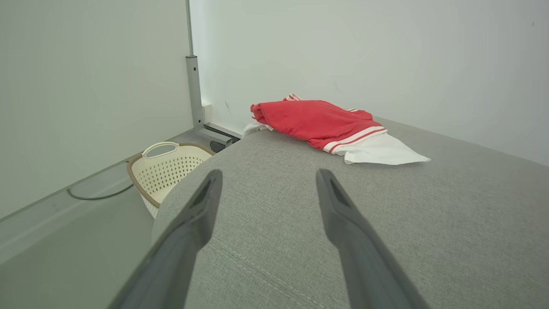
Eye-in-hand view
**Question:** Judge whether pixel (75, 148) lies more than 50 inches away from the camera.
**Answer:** No

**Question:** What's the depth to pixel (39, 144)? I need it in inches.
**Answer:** Roughly 22.6 inches.

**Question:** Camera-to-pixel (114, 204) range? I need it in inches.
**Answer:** I'd estimate 29.0 inches.

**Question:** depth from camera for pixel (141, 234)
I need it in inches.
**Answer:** Close to 25.0 inches.

